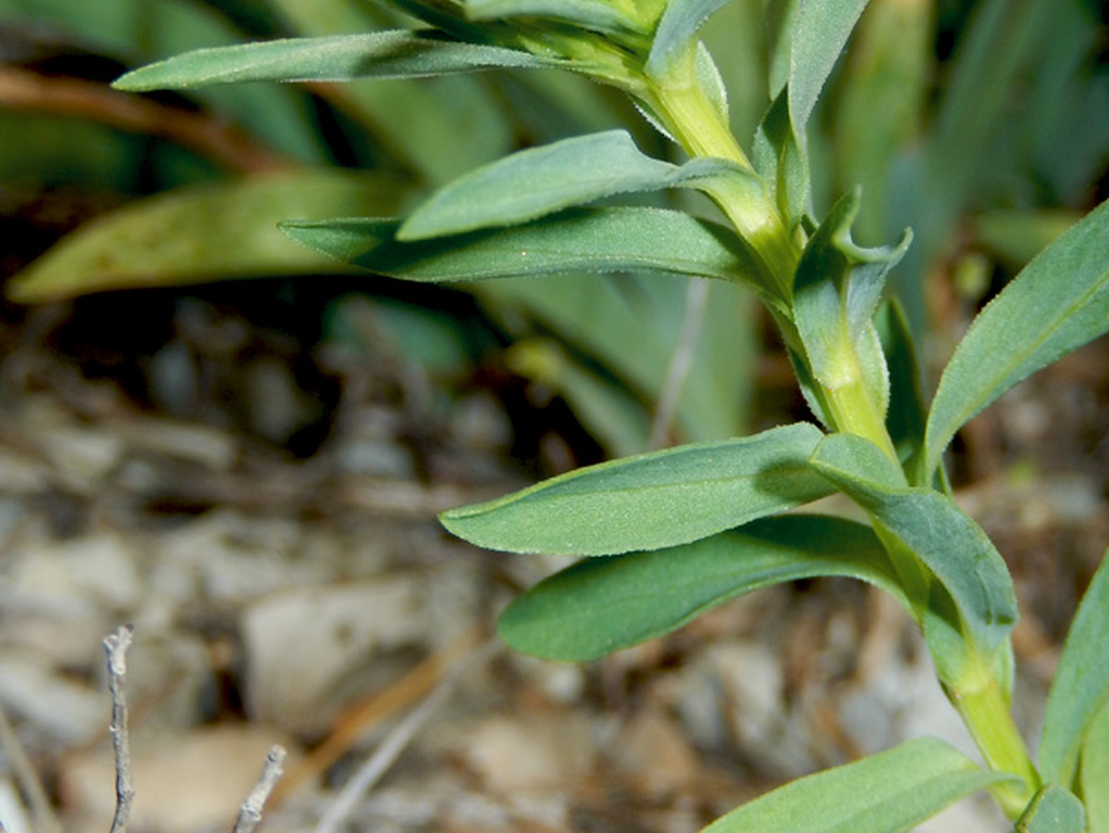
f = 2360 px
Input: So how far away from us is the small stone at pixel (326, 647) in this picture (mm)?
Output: roughly 296 mm
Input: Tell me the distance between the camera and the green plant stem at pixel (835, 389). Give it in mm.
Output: roughly 177 mm
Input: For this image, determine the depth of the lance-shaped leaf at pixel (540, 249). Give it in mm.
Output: roughly 174 mm
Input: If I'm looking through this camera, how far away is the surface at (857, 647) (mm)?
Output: roughly 310 mm
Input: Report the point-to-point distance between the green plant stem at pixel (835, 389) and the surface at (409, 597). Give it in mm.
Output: roughly 148 mm
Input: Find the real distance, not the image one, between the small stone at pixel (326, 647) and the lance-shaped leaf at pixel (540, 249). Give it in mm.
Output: roughly 137 mm
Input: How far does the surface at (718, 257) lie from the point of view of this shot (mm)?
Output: roughly 177 mm
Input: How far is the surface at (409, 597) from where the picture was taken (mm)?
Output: roughly 312 mm
